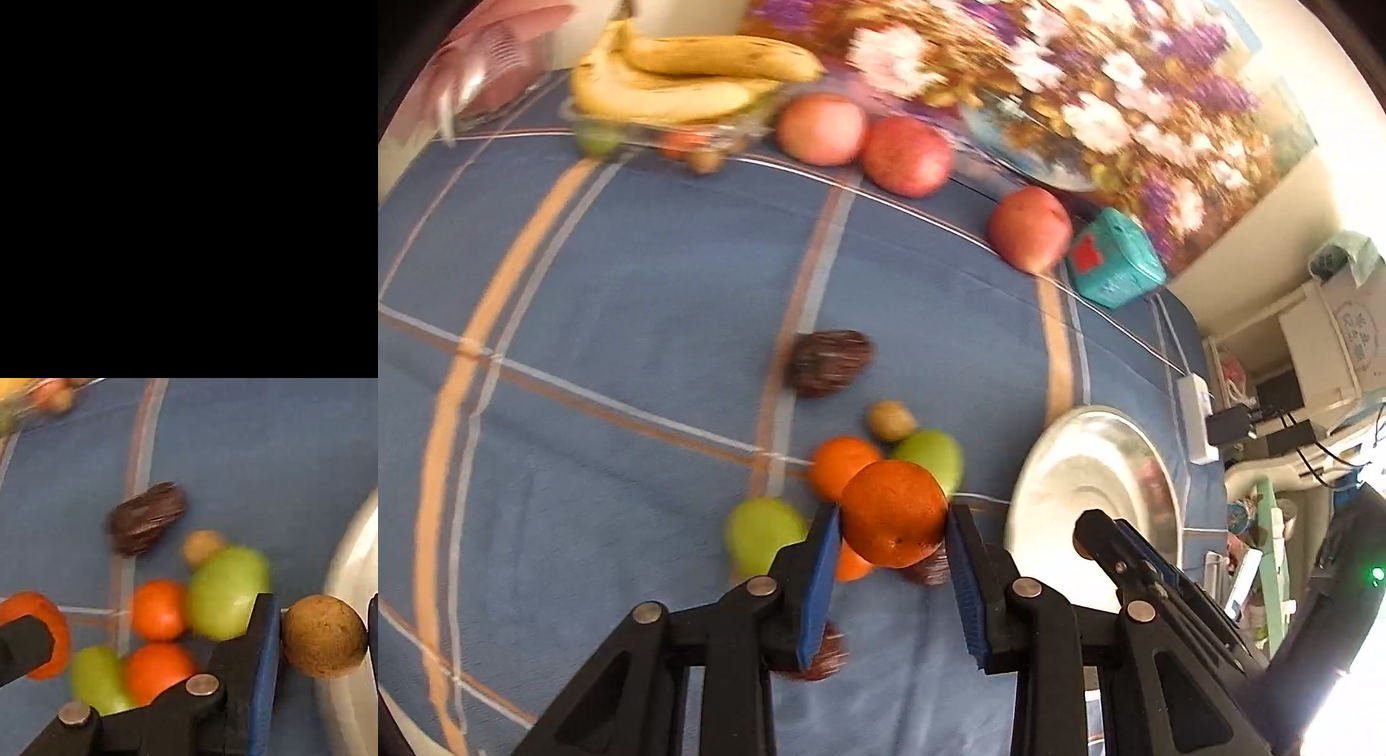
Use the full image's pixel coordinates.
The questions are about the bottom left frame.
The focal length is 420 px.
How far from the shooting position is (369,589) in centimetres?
18.0

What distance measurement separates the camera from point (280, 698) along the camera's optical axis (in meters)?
0.204

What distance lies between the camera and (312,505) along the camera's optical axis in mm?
225

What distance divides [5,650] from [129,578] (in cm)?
14.6

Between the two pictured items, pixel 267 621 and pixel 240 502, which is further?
pixel 240 502

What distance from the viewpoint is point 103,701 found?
222 millimetres

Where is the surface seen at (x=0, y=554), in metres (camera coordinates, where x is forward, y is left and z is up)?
(0.362, 0.178, 0.005)

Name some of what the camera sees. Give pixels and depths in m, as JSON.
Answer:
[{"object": "round brown fruit", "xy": [325, 636], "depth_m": 0.115}]

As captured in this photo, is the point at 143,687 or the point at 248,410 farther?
the point at 248,410

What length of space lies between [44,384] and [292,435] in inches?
9.66

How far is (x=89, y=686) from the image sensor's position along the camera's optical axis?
22.7 centimetres

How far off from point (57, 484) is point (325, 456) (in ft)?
0.762

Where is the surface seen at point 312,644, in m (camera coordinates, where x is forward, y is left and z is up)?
(0.116, -0.034, -0.023)

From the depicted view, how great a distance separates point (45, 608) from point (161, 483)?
132 mm

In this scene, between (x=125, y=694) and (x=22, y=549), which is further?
(x=22, y=549)

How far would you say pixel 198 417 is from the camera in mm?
291

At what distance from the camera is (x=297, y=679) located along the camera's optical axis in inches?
7.95

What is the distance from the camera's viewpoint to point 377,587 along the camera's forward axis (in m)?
0.182
